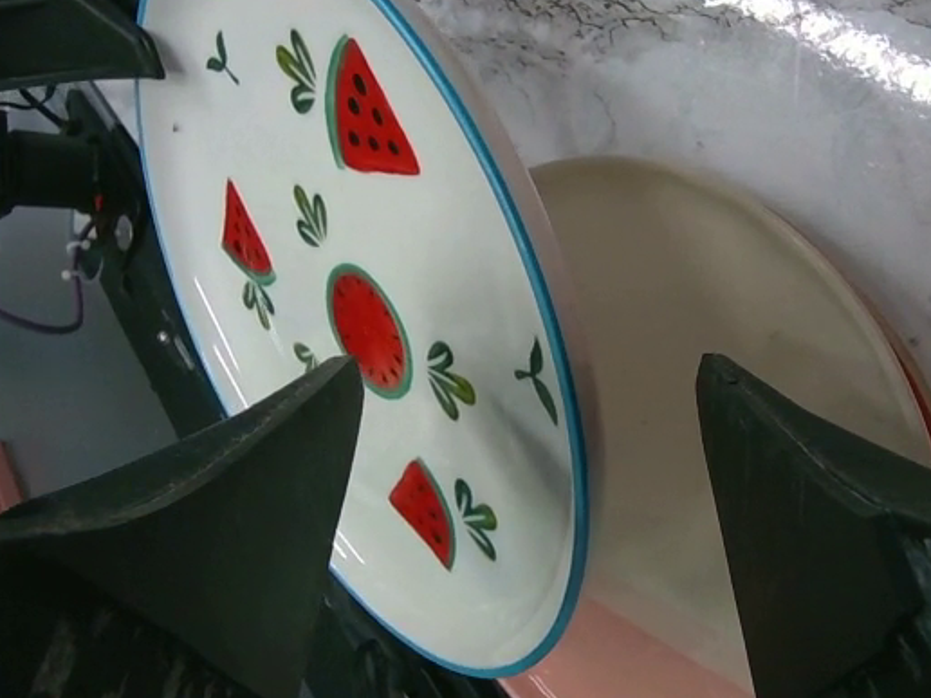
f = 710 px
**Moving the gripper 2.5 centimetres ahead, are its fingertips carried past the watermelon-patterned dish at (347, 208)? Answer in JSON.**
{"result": false}

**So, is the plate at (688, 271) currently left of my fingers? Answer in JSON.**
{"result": false}

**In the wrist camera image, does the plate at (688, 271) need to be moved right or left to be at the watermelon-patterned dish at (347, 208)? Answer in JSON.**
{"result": "left"}

